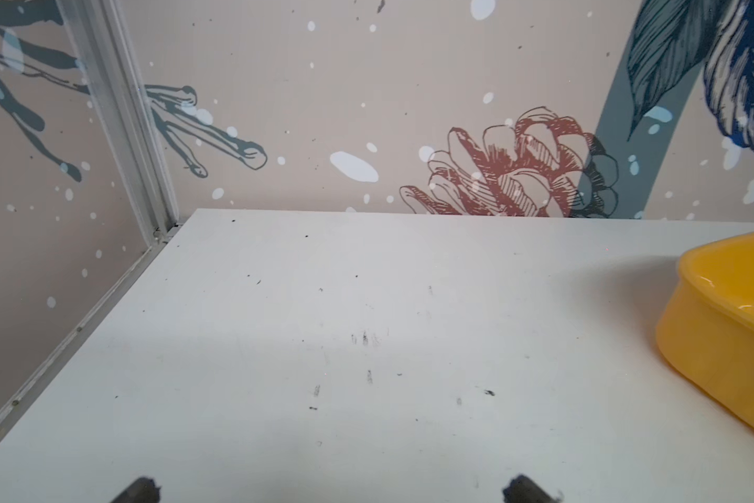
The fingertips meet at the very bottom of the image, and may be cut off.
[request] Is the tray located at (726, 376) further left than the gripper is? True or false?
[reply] false
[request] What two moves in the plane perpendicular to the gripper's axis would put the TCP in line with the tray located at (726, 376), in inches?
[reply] 9.9 to the right / 2.2 down
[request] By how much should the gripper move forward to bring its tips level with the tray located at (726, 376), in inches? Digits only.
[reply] 4.4
